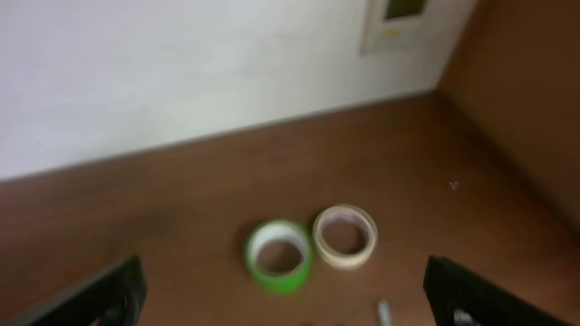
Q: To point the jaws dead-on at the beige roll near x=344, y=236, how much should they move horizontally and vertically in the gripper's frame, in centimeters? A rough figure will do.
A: right: 9 centimeters, then down: 23 centimeters
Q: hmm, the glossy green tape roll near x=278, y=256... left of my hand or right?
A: left
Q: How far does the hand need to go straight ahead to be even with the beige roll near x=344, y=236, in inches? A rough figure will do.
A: 12 inches
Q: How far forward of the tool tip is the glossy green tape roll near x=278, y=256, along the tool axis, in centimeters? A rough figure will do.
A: 28 centimeters
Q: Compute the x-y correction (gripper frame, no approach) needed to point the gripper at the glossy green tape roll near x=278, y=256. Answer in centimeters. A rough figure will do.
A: left: 2 centimeters, then down: 25 centimeters
